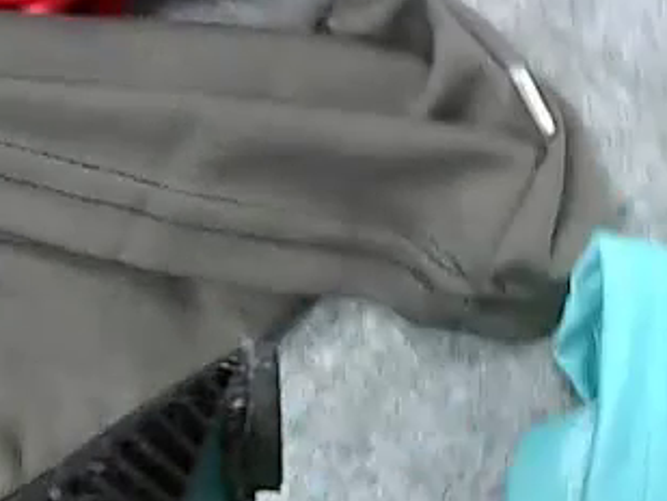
The Euclidean distance from the point at (44, 340) to the olive shirt at pixel (85, 204) measures 0.03 m.
As far as I can tell, the point at (225, 491) is 0.12 m from the camera.
The camera sees the point at (450, 294) at a depth of 0.23 m.
